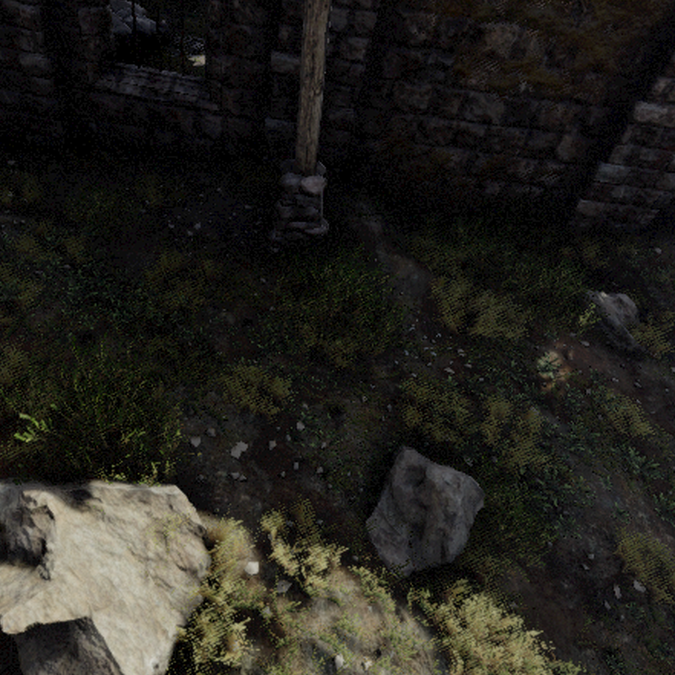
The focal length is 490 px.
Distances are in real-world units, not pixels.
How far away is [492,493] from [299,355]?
8.24 feet

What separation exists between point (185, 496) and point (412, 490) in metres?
2.20

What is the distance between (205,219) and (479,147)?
4.61 m

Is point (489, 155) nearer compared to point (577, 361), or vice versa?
point (577, 361)

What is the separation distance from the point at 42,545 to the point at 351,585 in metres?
2.41

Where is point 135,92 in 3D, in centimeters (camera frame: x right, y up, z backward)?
(-324, 392, -717)

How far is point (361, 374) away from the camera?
6.20m

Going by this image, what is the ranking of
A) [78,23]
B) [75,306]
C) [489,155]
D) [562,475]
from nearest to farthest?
[75,306] < [562,475] < [78,23] < [489,155]

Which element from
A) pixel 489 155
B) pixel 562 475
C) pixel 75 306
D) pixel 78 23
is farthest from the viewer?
pixel 489 155

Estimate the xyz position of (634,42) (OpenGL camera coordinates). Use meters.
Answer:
(4.06, 4.11, -6.97)

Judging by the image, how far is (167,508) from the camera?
383 cm

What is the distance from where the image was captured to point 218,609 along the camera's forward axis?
3.61 m

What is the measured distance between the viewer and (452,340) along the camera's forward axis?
21.9 feet

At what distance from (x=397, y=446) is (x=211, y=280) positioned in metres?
3.15

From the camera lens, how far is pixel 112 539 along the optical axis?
3474mm

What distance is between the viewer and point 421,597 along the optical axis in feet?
14.4

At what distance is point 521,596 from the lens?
16.3ft

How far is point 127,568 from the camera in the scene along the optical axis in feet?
11.1

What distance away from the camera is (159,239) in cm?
669

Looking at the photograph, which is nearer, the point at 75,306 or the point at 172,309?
the point at 75,306

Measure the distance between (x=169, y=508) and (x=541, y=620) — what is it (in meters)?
3.49

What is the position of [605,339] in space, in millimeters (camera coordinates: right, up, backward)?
(3877, 27, -7799)

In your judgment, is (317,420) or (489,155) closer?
(317,420)
